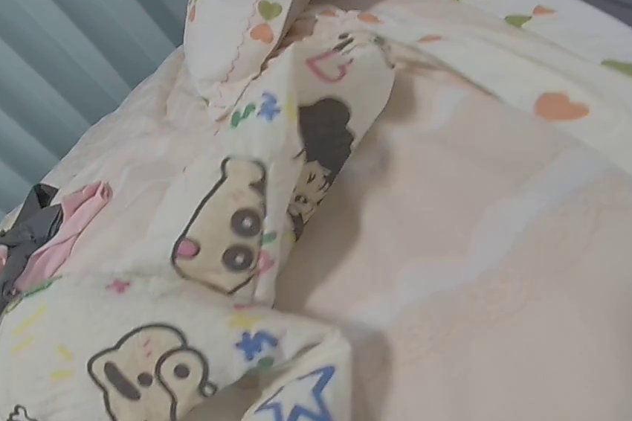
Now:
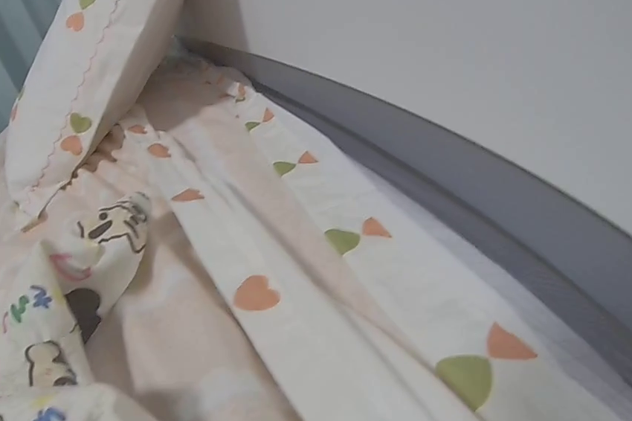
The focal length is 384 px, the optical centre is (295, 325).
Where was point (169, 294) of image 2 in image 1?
[450, 114]
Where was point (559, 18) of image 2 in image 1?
out of view
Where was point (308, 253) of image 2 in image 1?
[592, 78]
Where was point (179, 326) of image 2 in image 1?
[480, 135]
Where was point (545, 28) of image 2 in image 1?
out of view
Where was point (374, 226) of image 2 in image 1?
out of view
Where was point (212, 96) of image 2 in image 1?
out of view
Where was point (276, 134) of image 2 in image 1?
out of view
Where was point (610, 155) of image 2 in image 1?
out of view
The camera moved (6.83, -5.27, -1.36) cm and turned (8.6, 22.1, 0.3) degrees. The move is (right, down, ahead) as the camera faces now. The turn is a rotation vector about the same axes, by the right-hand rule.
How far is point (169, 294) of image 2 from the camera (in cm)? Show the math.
In image 1: (450, 114)
Lens distortion: too large to triangulate
Depth ≈ 18.8 cm
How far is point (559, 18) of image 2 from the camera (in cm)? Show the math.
In image 1: out of view, so can't triangulate
Depth ≈ 9.3 cm
